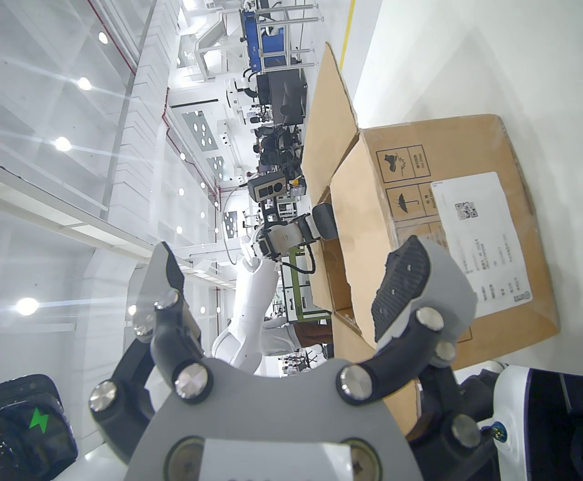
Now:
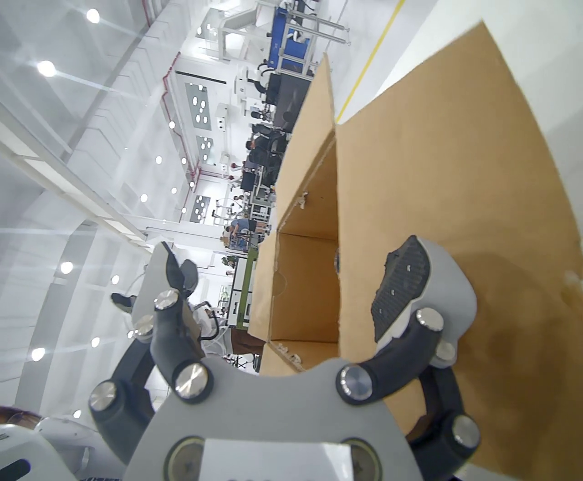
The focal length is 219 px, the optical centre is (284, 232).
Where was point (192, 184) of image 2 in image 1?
[216, 204]
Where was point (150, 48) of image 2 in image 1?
[142, 94]
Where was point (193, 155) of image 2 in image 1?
[209, 177]
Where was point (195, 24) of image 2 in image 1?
[173, 56]
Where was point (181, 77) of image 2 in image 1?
[177, 110]
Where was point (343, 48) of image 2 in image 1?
[318, 25]
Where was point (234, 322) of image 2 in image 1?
[294, 317]
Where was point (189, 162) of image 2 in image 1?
[207, 185]
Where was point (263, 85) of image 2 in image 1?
[254, 90]
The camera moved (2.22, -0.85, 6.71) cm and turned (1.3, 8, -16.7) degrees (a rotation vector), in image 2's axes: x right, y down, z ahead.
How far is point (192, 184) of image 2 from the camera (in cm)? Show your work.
In image 1: (216, 204)
Lens distortion: small
Without the rotation = (216, 204) rotated by (-1.3, -8, 16.7) degrees = (193, 184)
Disparity in x = 193 - 192 = 1 px, too small to triangulate
Depth by eye: about 671.5 cm
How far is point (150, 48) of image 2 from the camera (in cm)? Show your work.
In image 1: (142, 94)
Lens distortion: too large to triangulate
Depth by eye: about 469.3 cm
